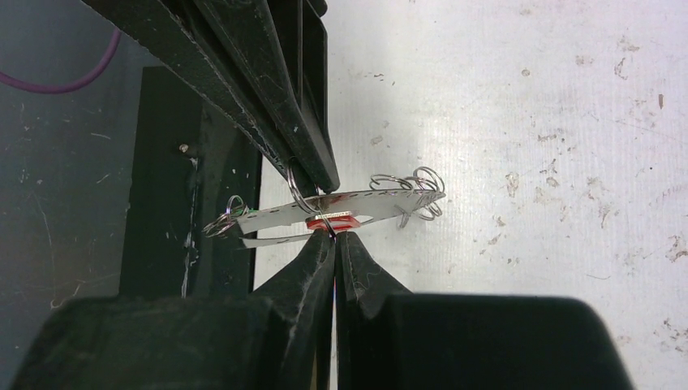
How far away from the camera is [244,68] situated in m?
0.116

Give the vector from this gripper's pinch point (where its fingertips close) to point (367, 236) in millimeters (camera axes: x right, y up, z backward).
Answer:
(26, -19, -165)

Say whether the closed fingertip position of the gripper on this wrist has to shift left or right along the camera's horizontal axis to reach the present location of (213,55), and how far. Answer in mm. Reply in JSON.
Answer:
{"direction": "left", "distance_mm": 39}

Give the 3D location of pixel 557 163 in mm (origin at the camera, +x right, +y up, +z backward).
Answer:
(184, 26, -298)

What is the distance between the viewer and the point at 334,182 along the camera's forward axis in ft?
0.477

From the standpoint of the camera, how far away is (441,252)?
0.303 meters

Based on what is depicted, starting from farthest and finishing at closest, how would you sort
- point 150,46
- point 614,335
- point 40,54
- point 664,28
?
point 40,54
point 664,28
point 614,335
point 150,46

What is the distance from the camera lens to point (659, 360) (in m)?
0.270

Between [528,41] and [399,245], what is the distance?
0.712ft

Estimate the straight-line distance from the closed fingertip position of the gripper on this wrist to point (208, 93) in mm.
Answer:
74

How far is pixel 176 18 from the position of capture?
10.5 centimetres

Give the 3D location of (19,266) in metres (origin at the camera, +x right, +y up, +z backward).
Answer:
(-0.336, -0.075, -0.362)

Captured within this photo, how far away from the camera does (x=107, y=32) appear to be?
381 mm

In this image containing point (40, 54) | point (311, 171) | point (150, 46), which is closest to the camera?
point (150, 46)

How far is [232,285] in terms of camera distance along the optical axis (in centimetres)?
32.7

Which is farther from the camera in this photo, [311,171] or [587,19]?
[587,19]

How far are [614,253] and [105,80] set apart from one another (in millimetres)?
514

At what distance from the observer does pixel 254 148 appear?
340mm

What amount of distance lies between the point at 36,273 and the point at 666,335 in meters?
0.574

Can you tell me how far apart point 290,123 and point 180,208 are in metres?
0.260

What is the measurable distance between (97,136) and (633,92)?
1.676 feet

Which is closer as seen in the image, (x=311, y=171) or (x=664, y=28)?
(x=311, y=171)

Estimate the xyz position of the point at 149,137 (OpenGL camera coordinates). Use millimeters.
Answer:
(-196, 58, -357)

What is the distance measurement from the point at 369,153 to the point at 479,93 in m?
0.112

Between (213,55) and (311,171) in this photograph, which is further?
(311,171)

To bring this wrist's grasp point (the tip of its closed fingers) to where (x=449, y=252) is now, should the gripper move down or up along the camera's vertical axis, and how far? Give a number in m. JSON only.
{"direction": "down", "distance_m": 0.031}

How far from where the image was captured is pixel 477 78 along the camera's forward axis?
0.317m
